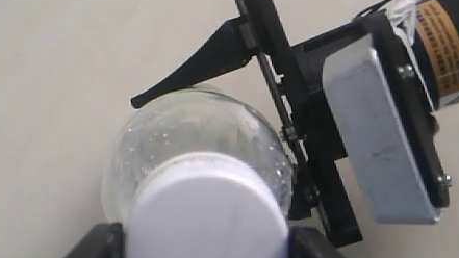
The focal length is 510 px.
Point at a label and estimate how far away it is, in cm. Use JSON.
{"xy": [437, 31], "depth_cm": 23.9}
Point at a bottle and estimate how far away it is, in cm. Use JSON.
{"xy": [199, 176], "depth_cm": 10.9}
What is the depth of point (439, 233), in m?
0.321
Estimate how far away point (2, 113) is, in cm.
34.0
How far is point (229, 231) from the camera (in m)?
0.110
